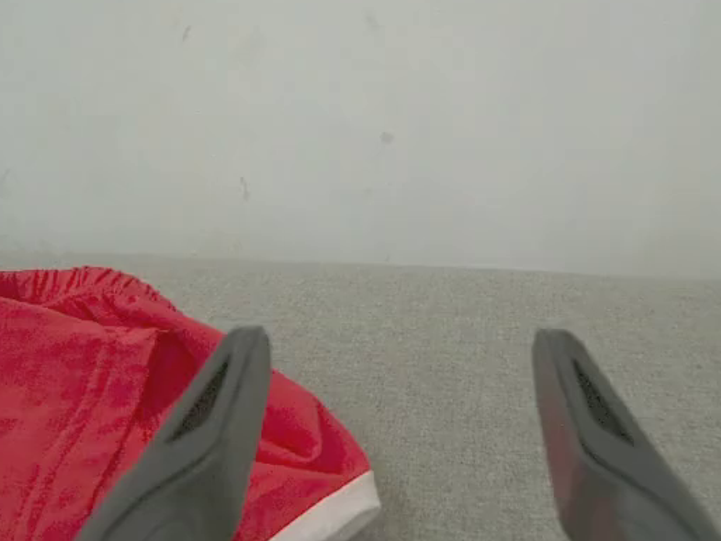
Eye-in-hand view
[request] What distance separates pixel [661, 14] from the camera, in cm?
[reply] 46.6 cm
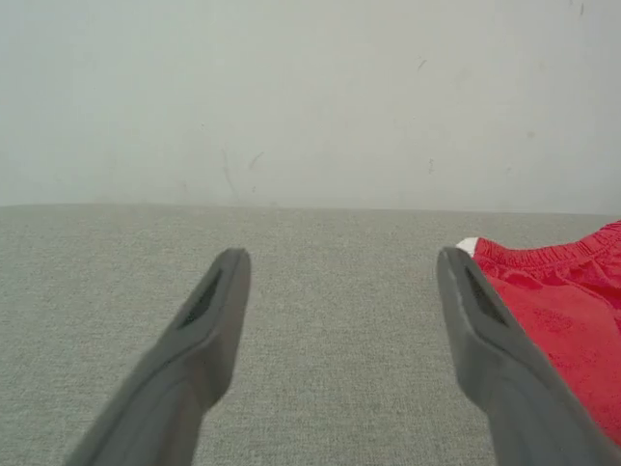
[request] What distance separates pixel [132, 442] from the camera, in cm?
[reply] 6.4 cm
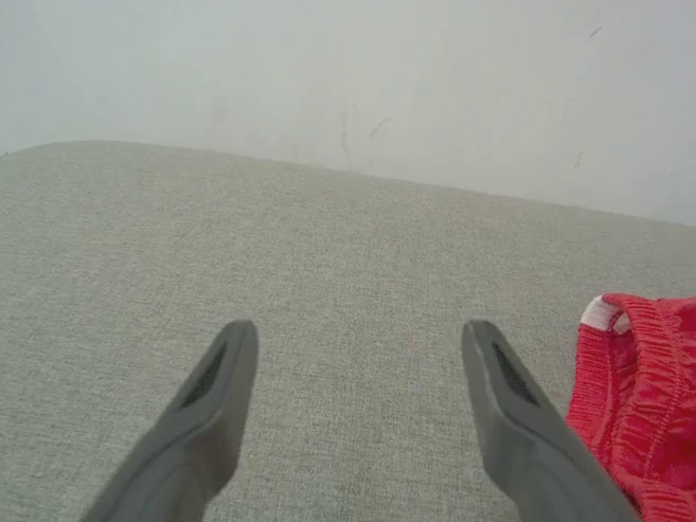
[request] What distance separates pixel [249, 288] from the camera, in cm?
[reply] 28.6 cm
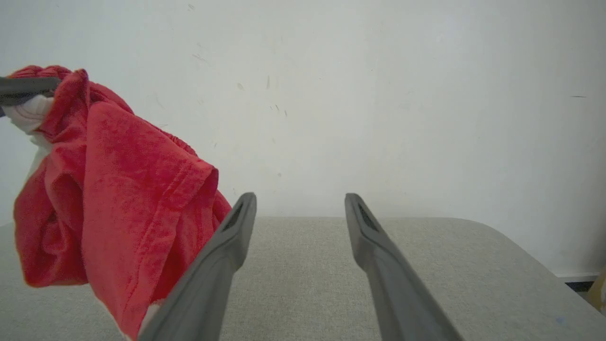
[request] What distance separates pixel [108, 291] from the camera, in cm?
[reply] 13.9 cm
